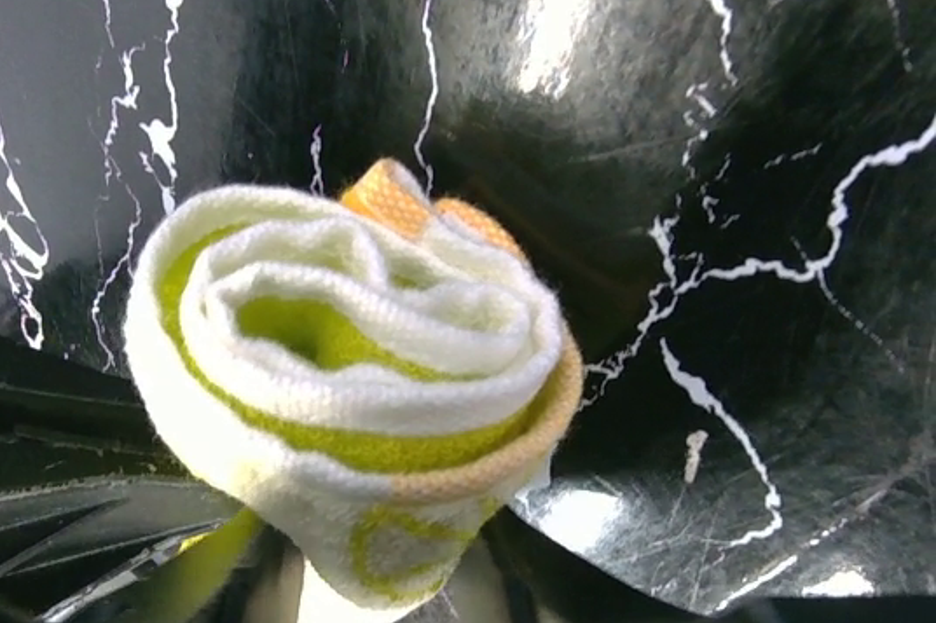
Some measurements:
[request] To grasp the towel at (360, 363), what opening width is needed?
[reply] 5.6 centimetres
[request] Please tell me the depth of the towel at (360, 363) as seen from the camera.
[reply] 8.8 centimetres
